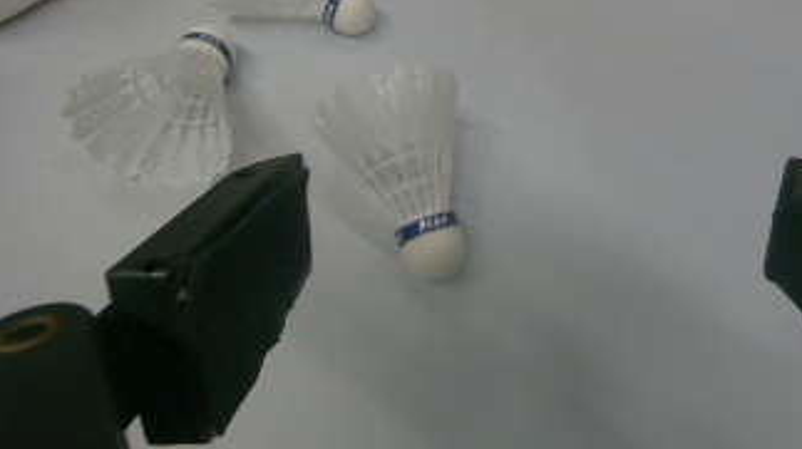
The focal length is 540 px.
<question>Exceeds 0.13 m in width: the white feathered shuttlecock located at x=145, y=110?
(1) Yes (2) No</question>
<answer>2</answer>
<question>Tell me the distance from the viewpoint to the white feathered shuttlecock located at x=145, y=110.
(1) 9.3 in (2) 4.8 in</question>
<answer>1</answer>
